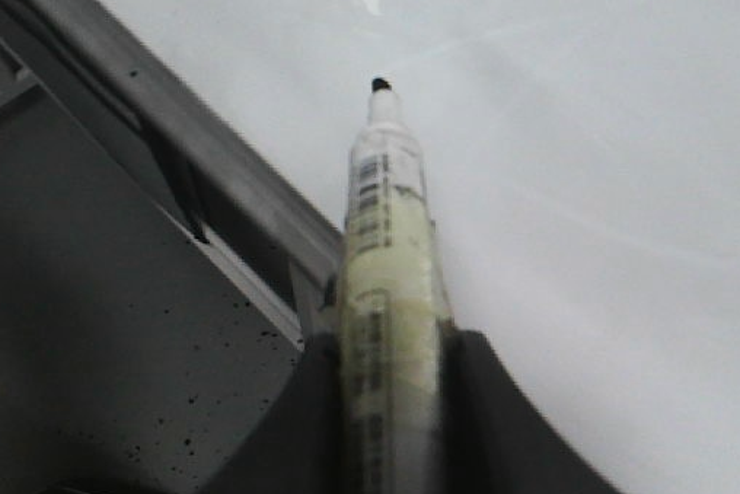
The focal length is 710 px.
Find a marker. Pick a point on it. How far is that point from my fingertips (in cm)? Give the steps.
Where the fingertips would meet: at (406, 388), depth ≈ 11.7 cm
Marker: at (394, 322), depth ≈ 10.2 cm
Forward = object depth - fingertip depth = 10.2 - 11.7 = -1.5 cm
Right of the fingertips ≈ -0.2 cm
Down from the fingertips ≈ -1.4 cm
Distance = sqrt(forward^2 + right^2 + down^2) = sqrt((-1.5)^2 + (-0.2)^2 + (-1.4)^2) = 2.1 cm
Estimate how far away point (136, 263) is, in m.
1.150
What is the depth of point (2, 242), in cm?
115.3
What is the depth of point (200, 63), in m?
0.263
